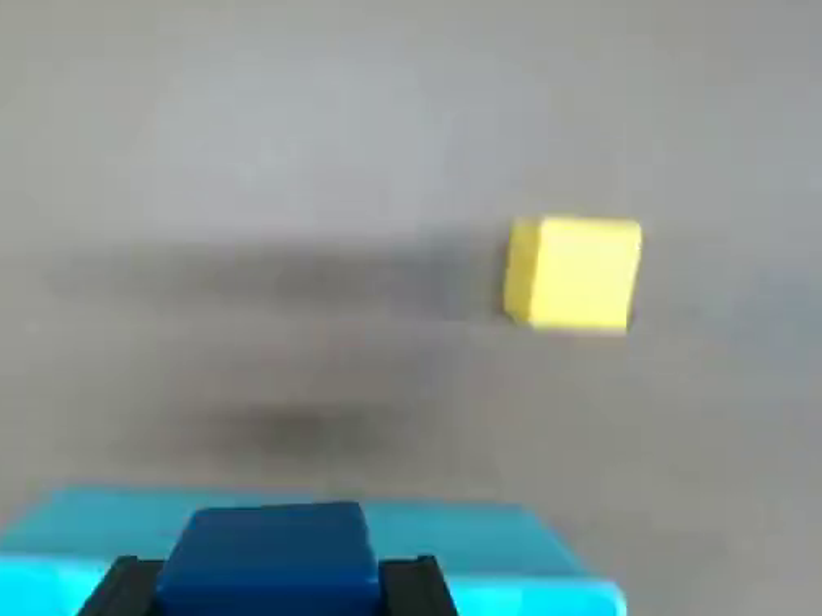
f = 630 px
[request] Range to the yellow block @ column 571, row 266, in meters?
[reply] That's 0.305 meters.
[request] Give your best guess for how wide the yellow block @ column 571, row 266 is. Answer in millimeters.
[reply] It measures about 62 millimeters.
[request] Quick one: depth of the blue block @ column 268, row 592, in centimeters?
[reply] 12.2 centimeters from the camera.
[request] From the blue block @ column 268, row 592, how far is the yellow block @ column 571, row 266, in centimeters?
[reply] Estimated: 24.6 centimeters.
